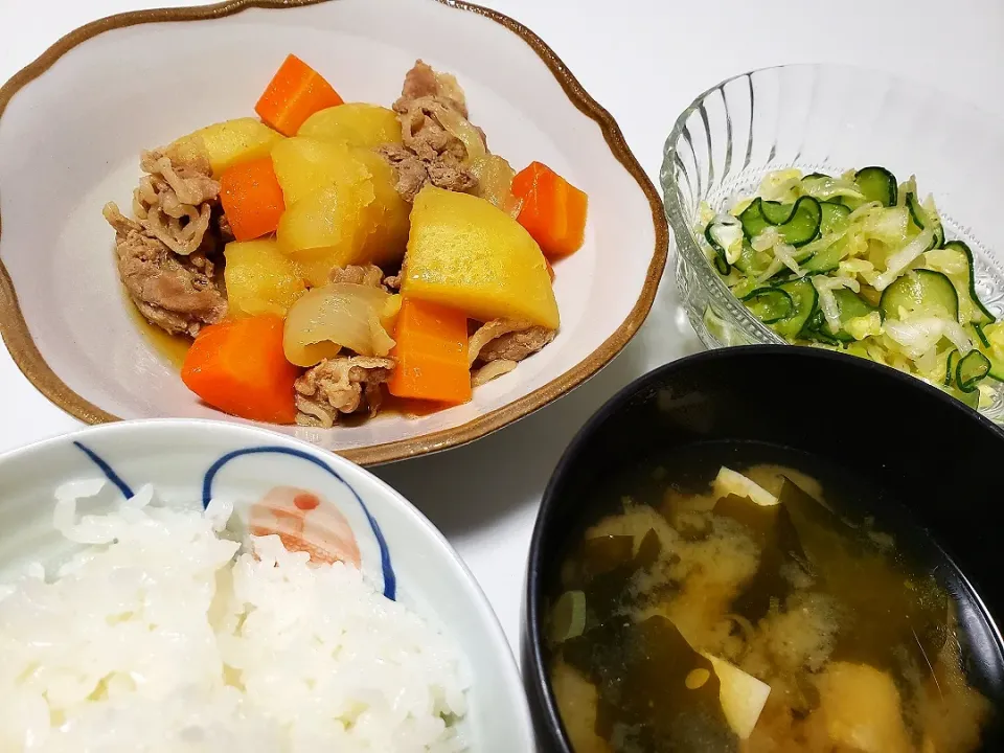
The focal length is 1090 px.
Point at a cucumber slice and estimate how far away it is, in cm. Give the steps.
Position in the image: (970, 287)
Edge pixels: (956, 241), (981, 324)
Apparent size = √((981 - 956)² + (324 - 241)²) = 87 px
Actual size ≈ 2.5 cm
Distance = focal length × actual size / apparent size = 1090 × 2.5 / 87 = 31.3 cm
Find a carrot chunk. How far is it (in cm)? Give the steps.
Position in the image: (243, 369)
Edge pixels: (197, 337), (295, 406)
Apparent size = √((295 - 197)² + (406 - 337)²) = 120 px
Actual size ≈ 3.2 cm
Distance = focal length × actual size / apparent size = 1090 × 3.2 / 120 = 29.1 cm
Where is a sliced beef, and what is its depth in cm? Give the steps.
Position in the image: (430, 134)
Edge pixels: (413, 200), (426, 64)
Apparent size = √((426 - 413)² + (200 - 64)²) = 137 px
Actual size ≈ 4.3 cm
Distance = focal length × actual size / apparent size = 1090 × 4.3 / 137 = 34.2 cm
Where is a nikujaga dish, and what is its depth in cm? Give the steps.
Position in the image: (347, 252)
Edge pixels: (117, 256), (577, 248)
Apparent size = √((577 - 117)² + (256 - 248)²) = 460 px
Actual size ≈ 13.2 cm
Distance = focal length × actual size / apparent size = 1090 × 13.2 / 460 = 31.3 cm
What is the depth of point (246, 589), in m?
0.24
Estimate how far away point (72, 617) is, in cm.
23.2
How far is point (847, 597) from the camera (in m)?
0.25
